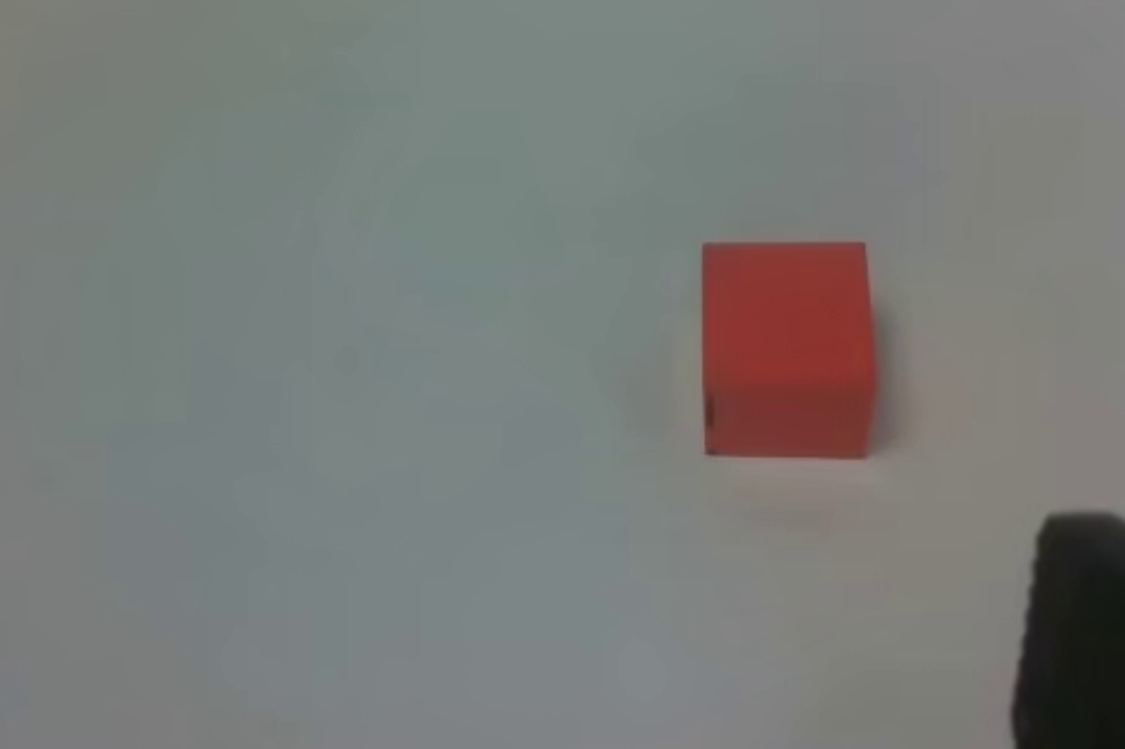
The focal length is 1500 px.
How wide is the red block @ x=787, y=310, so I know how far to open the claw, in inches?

1.5 inches.

